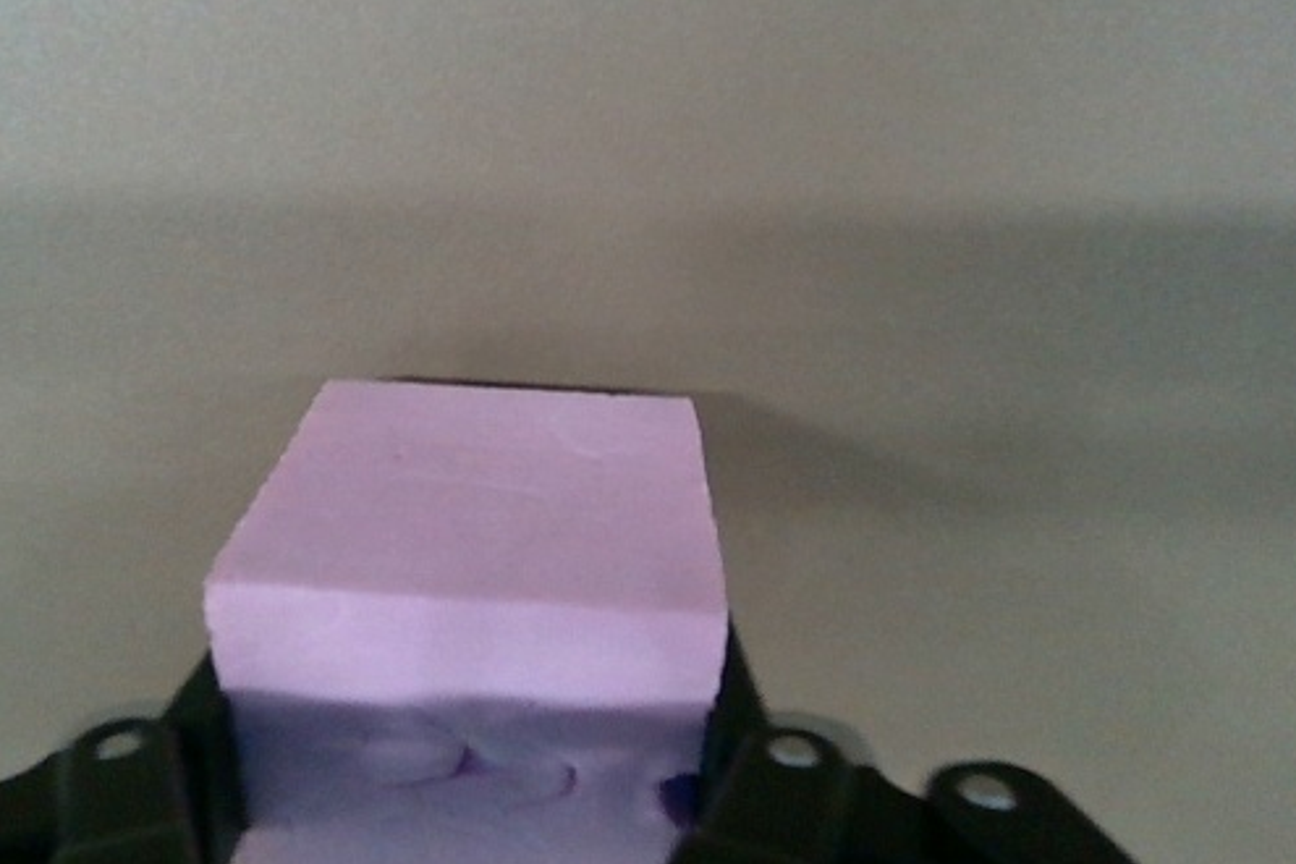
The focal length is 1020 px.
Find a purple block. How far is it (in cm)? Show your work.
Location: (467, 590)
Edges: (213, 649), (721, 649)
Span in the image = 721 - 213 = 508 px
True span ~ 6.1 cm
Distance from the camera = focal length * true span / span in the image = 1020 * 6.1 / 508 = 12.2 cm
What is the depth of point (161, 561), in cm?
19.2
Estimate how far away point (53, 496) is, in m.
0.190
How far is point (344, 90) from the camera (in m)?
0.169
